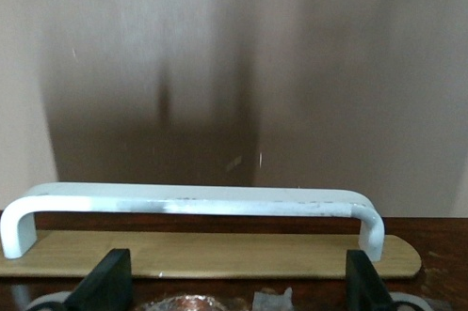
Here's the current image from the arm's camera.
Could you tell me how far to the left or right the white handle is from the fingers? 2.9 in to the left.
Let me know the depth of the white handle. About 6.1 in.
